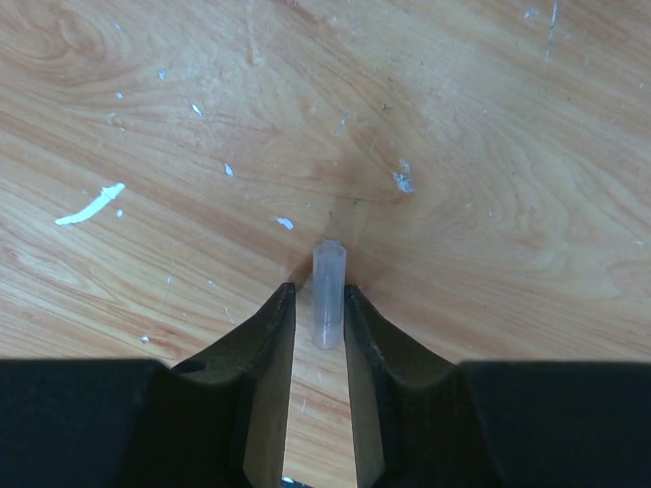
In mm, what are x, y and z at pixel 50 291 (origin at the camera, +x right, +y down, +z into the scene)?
(-113, 21, 162)

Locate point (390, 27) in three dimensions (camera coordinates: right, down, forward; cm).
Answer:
(1.9, -6.0, 11.0)

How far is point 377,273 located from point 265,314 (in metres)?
0.05

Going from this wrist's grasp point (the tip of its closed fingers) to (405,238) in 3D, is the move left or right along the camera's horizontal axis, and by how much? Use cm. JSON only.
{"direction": "right", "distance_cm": 3.5}

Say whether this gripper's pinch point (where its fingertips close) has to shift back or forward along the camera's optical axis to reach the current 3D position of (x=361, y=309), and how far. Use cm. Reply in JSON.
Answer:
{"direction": "back", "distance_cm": 3.4}

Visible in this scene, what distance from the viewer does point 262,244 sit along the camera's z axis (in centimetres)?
14.5

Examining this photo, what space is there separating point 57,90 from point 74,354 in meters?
0.12

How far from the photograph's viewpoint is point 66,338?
174 mm

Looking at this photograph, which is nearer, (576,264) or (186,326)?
(576,264)

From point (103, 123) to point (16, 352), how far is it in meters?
0.12

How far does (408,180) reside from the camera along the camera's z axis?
5.09 inches

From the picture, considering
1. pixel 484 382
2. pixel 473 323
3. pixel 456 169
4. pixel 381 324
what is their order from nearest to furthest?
pixel 484 382 < pixel 381 324 < pixel 456 169 < pixel 473 323

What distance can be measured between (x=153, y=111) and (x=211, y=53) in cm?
2.7

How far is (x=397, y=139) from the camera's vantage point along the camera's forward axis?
0.406 ft

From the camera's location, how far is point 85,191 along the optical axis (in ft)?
0.46

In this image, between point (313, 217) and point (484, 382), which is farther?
point (313, 217)

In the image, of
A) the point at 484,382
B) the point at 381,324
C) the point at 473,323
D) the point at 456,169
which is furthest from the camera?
the point at 473,323

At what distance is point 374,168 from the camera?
5.06 inches

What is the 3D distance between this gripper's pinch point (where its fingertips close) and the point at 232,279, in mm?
29

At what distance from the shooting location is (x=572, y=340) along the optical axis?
0.505 ft

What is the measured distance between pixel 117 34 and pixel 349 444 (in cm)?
19.3

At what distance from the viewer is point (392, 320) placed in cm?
15.6

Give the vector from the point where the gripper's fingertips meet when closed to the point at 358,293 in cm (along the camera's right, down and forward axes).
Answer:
(1.9, -0.2, -1.5)

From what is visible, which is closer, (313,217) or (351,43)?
(351,43)

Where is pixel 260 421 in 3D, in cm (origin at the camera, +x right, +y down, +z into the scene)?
(-1.1, 3.1, 6.8)

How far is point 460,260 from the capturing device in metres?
0.14

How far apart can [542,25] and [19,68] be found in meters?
0.15
